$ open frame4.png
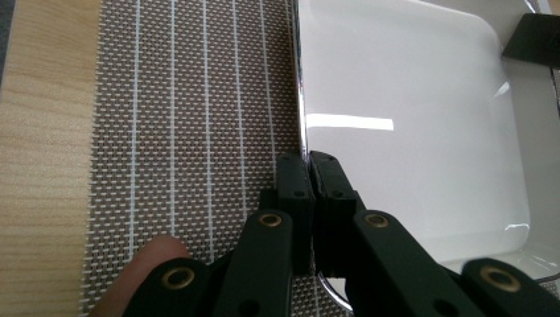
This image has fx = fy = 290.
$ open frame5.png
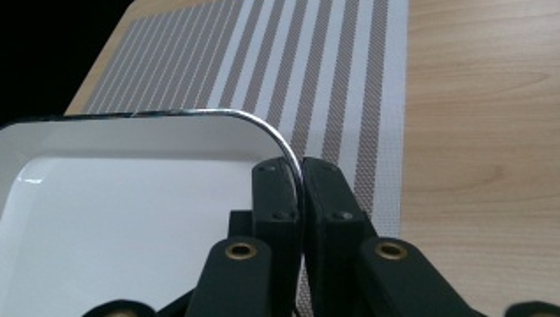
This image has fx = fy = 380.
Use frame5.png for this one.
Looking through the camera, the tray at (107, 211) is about 6.0 inches away.
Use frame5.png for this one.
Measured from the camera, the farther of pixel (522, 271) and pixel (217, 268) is pixel (522, 271).
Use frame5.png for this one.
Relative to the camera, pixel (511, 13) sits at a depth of 9.9 inches.
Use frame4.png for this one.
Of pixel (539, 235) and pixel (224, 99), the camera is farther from pixel (539, 235).
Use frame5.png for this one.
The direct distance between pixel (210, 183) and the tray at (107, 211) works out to 1.8 inches.
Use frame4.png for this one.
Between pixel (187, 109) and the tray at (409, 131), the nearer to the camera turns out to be pixel (187, 109).
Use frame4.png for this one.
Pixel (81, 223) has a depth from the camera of 3.5 inches.
